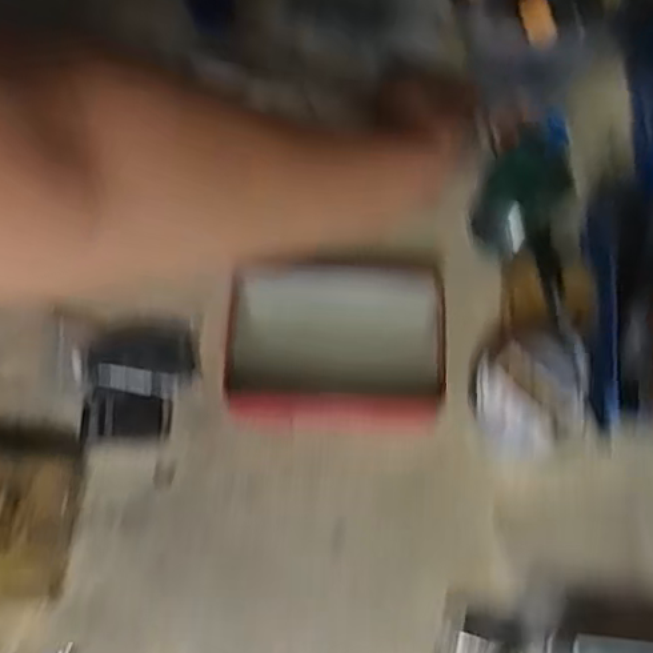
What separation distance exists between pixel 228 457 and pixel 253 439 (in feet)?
0.06

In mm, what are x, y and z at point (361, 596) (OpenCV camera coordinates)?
(20, 152, 418)

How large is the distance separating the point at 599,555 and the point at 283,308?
0.775 feet

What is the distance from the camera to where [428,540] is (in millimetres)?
426

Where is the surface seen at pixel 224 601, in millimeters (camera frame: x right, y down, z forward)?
(-57, 155, 420)

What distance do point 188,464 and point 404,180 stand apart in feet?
0.69

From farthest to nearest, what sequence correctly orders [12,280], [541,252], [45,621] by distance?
[541,252], [45,621], [12,280]

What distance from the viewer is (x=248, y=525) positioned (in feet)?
1.43

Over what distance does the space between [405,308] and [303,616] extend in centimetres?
18.8

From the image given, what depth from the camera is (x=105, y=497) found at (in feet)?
1.42

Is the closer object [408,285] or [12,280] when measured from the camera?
[12,280]

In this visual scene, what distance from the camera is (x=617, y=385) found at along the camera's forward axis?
0.43 metres

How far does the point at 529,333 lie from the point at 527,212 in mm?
75

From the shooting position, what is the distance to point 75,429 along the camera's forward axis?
0.45 meters

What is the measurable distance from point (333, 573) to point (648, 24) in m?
0.42

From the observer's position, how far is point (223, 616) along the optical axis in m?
0.42

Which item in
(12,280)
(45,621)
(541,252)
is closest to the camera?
(12,280)

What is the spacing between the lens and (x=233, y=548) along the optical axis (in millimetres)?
432

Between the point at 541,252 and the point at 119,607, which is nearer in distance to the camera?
the point at 119,607

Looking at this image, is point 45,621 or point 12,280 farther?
point 45,621

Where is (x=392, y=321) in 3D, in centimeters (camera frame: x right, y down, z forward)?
(4.0, -0.3, 45.8)

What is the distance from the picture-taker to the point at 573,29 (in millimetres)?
445

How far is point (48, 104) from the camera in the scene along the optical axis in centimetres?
22.2
